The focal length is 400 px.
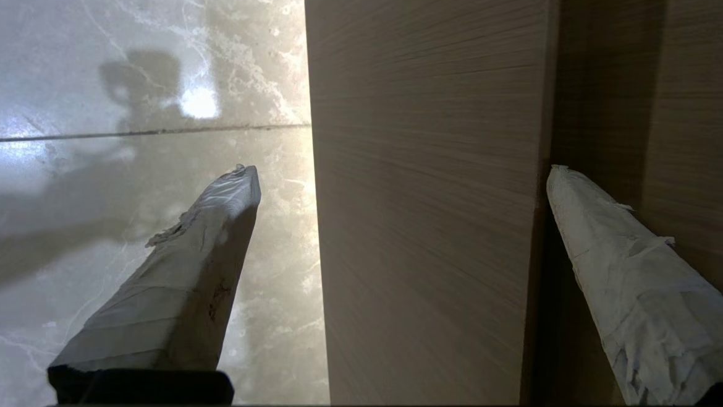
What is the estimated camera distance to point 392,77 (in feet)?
0.660

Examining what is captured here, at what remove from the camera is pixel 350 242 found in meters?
0.289

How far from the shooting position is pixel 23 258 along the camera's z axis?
0.482 meters

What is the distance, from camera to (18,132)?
0.458 m

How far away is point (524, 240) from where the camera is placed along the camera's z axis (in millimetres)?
131

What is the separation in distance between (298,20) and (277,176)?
21.6cm

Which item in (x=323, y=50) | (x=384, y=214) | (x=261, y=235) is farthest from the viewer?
(x=261, y=235)

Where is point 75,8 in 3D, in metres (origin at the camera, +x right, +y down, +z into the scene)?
(-0.321, -0.218, 0.455)

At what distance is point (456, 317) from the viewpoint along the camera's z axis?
0.572 feet

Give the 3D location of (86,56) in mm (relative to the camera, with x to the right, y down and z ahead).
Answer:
(-317, -169, 468)

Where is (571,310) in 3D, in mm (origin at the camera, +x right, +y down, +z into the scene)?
(70, 35, 130)

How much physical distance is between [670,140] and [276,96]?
0.519 metres

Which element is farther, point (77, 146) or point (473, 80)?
point (77, 146)

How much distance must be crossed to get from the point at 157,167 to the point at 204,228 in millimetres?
481

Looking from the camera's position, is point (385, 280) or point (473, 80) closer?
point (473, 80)

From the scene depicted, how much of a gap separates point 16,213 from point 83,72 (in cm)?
18.0

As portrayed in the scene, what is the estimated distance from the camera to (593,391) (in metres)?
0.127

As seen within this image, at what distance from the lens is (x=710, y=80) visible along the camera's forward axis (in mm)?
87

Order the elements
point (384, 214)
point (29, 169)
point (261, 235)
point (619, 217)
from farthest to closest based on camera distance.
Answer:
point (261, 235) > point (29, 169) > point (384, 214) > point (619, 217)

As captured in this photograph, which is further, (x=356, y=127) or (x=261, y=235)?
(x=261, y=235)

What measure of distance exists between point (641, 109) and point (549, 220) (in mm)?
42

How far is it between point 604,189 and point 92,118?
545 millimetres

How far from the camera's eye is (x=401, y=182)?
20.6 cm
